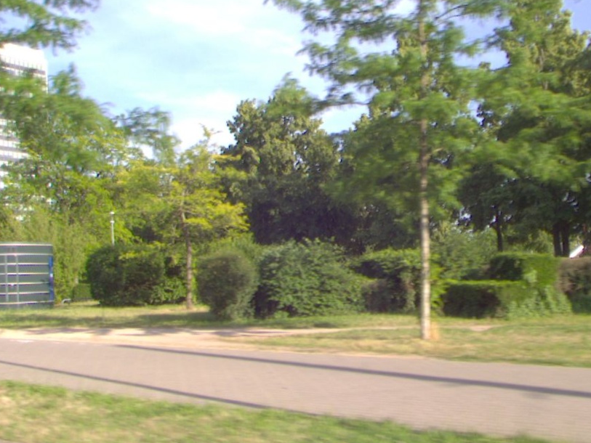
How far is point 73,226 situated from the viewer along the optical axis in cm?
4073

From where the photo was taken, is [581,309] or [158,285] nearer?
[581,309]

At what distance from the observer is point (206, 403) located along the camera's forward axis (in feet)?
24.3

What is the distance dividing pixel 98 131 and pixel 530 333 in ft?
31.4

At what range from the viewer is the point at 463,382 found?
8503 mm

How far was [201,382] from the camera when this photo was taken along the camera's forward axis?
9175mm

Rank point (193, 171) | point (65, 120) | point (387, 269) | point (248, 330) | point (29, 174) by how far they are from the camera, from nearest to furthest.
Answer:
point (65, 120) → point (248, 330) → point (387, 269) → point (193, 171) → point (29, 174)

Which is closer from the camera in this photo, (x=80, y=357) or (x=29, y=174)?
(x=80, y=357)

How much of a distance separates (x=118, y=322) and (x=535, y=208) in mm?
17475

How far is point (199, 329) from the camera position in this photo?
18.2 meters

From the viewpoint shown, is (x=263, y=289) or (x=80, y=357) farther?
(x=263, y=289)

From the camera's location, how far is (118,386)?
9144mm

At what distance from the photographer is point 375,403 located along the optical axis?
24.5ft

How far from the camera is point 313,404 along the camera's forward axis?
24.8 ft

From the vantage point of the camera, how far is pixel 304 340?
562 inches

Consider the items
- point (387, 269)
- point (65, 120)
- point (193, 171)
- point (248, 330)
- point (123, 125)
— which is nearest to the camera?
point (65, 120)

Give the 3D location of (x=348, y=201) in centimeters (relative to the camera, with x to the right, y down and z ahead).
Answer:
(113, -40, 1519)

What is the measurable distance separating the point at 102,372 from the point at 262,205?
135 ft

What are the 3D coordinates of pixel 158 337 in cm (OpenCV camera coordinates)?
(-304, 247, 1570)

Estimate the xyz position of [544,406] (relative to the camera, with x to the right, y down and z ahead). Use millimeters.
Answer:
(2520, 1789, 6999)

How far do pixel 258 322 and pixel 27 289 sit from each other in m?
13.4

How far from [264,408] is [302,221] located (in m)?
41.1

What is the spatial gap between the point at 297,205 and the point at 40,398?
37.9 metres
